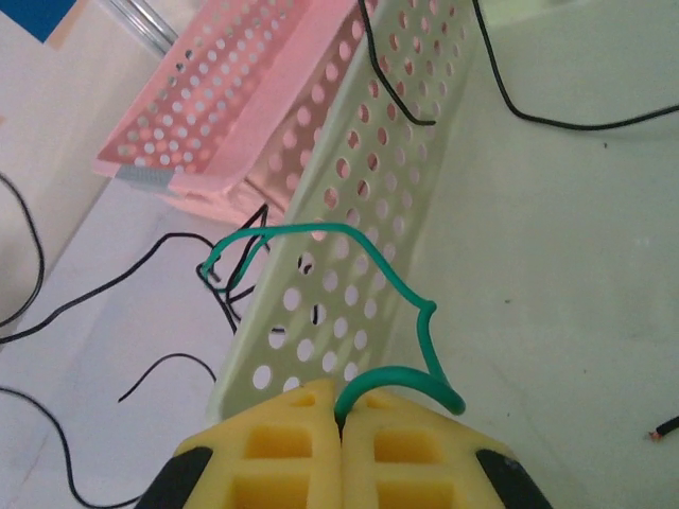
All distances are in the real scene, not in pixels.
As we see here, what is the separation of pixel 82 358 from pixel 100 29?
0.492 meters

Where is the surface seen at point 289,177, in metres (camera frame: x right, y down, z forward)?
(-0.024, -0.039, 0.211)

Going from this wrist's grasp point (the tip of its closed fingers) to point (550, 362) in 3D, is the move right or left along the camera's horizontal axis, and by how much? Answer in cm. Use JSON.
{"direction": "right", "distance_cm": 8.1}

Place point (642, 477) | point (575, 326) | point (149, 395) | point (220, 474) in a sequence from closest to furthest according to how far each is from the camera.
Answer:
1. point (220, 474)
2. point (642, 477)
3. point (575, 326)
4. point (149, 395)

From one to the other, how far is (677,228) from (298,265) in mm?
144

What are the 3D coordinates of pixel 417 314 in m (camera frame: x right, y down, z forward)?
(0.039, 0.029, 0.201)

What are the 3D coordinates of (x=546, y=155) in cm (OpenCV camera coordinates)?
(10.1, -4.8, 19.9)

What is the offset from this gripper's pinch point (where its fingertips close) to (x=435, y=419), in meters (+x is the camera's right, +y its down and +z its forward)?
(0.016, -0.004, -0.020)

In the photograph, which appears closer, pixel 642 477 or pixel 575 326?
pixel 642 477

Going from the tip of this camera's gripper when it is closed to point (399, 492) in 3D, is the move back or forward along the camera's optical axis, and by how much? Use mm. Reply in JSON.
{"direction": "back", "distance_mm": 35}

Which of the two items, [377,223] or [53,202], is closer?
[377,223]

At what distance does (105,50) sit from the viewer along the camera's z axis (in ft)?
1.972

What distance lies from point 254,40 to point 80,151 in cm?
35.0

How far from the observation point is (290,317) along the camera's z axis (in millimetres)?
155

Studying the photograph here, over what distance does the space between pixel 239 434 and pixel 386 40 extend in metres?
0.182

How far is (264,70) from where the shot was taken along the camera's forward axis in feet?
1.352

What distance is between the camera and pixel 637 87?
0.625 ft

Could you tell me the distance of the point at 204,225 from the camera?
1.146ft

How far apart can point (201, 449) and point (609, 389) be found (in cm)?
14.4

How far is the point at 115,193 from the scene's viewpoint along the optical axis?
0.497 m

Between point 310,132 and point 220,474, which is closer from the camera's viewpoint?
point 220,474

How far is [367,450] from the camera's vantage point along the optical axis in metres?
0.065

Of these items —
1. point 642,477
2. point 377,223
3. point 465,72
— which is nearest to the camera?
point 642,477

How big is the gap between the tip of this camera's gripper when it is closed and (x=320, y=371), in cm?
7.4

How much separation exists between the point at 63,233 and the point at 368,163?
1.855ft

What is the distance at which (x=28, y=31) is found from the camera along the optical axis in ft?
1.744

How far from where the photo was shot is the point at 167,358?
0.292 meters
